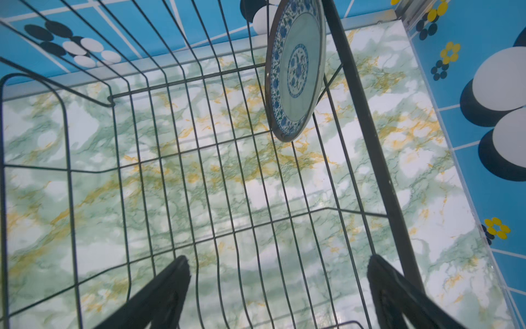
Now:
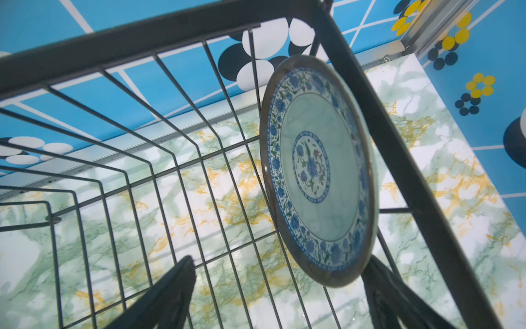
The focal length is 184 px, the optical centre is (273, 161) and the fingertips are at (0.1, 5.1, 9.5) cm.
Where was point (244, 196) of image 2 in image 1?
[249, 109]
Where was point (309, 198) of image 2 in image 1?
[292, 95]
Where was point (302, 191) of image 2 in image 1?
[289, 91]
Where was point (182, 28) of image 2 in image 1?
out of view
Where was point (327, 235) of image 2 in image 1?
[296, 117]
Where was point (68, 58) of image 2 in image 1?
out of view
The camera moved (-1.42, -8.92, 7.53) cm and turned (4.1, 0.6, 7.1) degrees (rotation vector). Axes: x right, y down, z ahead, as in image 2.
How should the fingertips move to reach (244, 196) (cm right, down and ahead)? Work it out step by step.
Same point in image 1: (249, 109)
Lens distortion: small, but non-square pixels can throw off triangulation
Depth ≈ 22.1 cm
Right of the camera ≈ -3.5 cm
Down from the camera ≈ 3.9 cm
Offset = (right, down, depth) - fingertips = (-3.5, 3.9, 22.1) - (0.1, 5.1, 9.5) = (-3.6, -1.2, 12.6) cm
Between the fingers? no
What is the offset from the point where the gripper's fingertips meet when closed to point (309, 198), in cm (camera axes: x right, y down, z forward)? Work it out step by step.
Same point in image 1: (292, 95)
Lens distortion: small, but non-square pixels can throw off triangulation
Depth ≈ 14.5 cm
Right of the camera ≈ 2.8 cm
Down from the camera ≈ 2.7 cm
Offset = (right, down, depth) - fingertips = (2.8, 2.7, 14.5) - (0.1, 5.1, 9.5) = (2.7, -2.4, 5.0) cm
Between the fingers? no
